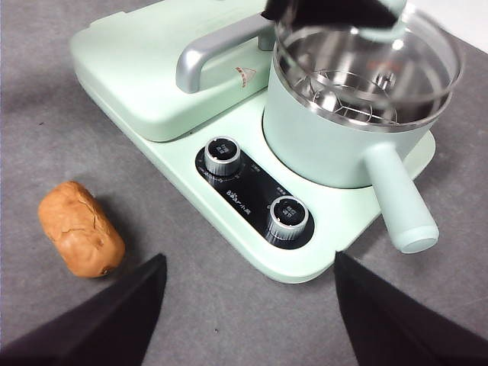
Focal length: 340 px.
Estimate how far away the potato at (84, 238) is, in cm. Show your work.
True size ~ 9.1 cm
Opposite edges: (52, 189), (107, 272)
Size in pixels = sqrt((107 - 52)**2 + (272 - 189)**2) = 100 px
Distance from the camera = focal length * true size / size in pixels = 340 * 9.1 / 100 = 30.9 cm
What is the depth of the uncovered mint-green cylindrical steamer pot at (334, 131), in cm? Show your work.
True size ~ 14.2 cm
Opposite edges: (265, 109), (426, 131)
Size in pixels = sqrt((426 - 265)**2 + (131 - 109)**2) = 162 px
Distance from the camera = focal length * true size / size in pixels = 340 * 14.2 / 162 = 29.8 cm
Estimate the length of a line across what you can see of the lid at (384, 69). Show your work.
True size ~ 15.7 cm
Opposite edges: (283, 82), (461, 60)
Size in pixels = sqrt((461 - 283)**2 + (82 - 60)**2) = 179 px
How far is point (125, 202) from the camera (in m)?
0.361
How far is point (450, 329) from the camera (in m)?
0.074
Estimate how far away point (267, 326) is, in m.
0.305
